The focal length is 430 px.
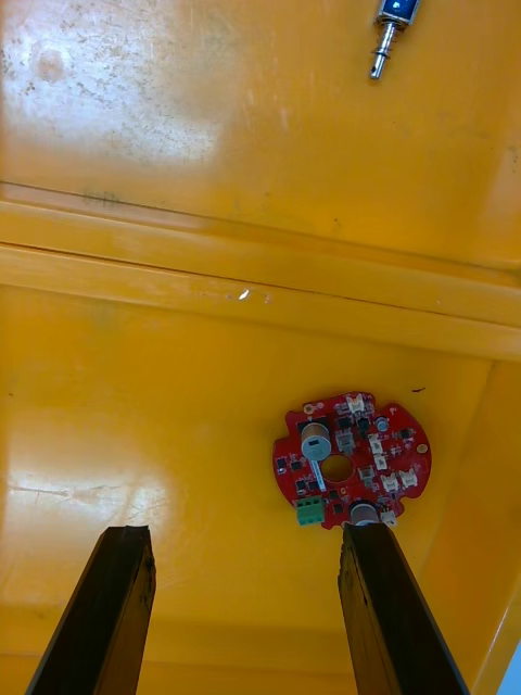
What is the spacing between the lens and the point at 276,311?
0.545 ft

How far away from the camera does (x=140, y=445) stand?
25.0 cm

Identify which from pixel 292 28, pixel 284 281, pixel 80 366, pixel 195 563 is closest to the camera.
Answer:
pixel 284 281

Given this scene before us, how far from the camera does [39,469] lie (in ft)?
0.82

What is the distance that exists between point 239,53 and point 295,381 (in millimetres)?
167

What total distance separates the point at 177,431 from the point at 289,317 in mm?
118

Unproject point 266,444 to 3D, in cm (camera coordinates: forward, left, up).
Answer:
(25.4, -1.0, -6.4)

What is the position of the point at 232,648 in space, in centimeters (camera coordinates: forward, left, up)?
(29.9, 1.2, -22.1)

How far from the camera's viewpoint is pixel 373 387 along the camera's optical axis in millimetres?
247

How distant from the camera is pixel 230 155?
210mm

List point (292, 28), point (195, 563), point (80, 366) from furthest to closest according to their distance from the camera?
1. point (195, 563)
2. point (80, 366)
3. point (292, 28)

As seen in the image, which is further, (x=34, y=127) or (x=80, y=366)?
(x=80, y=366)

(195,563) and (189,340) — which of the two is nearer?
(189,340)

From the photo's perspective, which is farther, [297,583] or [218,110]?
[297,583]

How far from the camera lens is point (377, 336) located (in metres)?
0.17

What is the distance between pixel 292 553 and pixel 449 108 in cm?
27.3

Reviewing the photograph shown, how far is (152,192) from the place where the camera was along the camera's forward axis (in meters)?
0.21

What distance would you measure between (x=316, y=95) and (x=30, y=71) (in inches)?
5.26

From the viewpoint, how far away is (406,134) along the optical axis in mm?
211

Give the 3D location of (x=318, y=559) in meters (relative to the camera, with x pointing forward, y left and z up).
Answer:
(0.280, -0.045, -0.147)

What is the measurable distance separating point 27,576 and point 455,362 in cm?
29.9

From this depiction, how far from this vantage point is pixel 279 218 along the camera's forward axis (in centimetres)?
21.9

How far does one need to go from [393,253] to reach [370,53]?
0.10 metres
